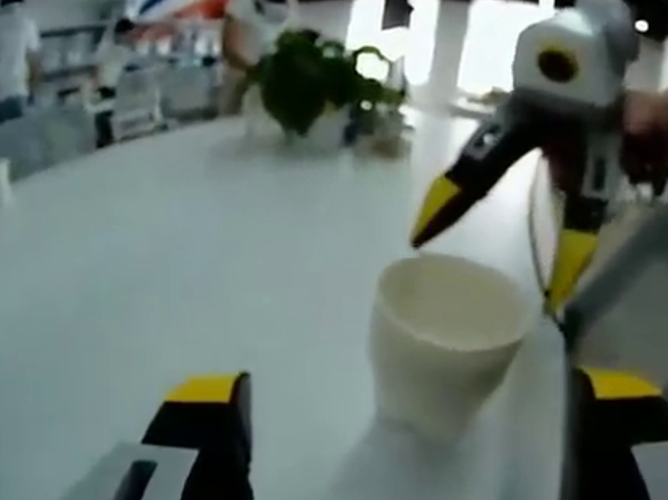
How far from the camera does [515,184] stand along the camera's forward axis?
0.687m

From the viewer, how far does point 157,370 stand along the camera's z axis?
0.772 feet

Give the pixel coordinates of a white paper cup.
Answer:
(446, 339)

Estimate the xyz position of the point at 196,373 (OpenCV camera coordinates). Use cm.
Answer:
(-10.9, 9.4, 23.8)

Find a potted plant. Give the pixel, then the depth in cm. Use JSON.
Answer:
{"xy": [312, 83], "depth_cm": 68.9}

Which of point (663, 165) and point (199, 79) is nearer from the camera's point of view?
point (663, 165)

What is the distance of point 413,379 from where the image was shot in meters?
0.134

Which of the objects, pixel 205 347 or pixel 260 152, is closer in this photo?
pixel 205 347

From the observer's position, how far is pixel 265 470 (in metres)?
0.176

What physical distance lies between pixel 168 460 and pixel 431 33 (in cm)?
567.9

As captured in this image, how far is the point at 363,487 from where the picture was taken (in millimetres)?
167

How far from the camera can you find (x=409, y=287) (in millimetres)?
165

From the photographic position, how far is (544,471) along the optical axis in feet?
0.518

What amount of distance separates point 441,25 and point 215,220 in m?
5.374

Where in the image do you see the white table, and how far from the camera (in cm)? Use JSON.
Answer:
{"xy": [176, 284], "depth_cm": 33.2}

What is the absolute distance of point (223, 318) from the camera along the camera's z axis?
295 mm

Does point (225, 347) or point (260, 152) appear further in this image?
point (260, 152)

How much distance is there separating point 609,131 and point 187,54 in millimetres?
4440

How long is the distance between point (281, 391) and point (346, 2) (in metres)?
6.264

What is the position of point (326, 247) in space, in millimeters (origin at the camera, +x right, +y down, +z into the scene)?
(-9, -3, 413)
